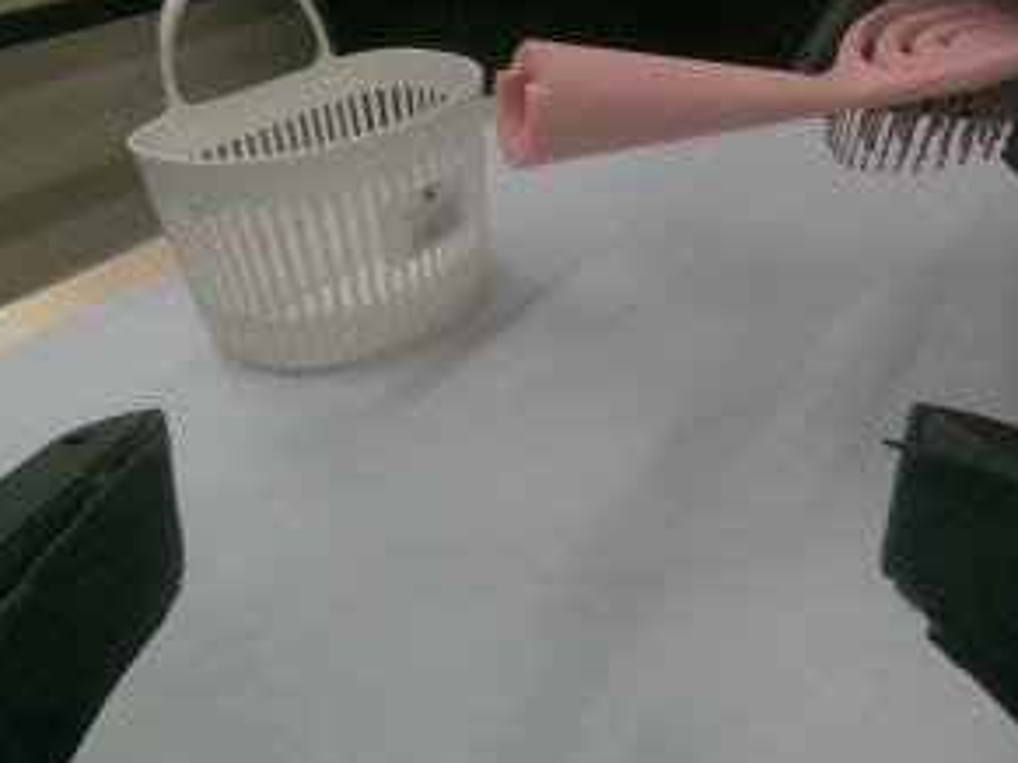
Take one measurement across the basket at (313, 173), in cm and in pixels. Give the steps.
Real size ≈ 14.2 cm
Edge pixels: (141, 169), (484, 169)
Apparent size = 484 − 141 = 343 px
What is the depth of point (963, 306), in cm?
33.0
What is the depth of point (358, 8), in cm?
134.6
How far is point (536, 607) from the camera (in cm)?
22.7
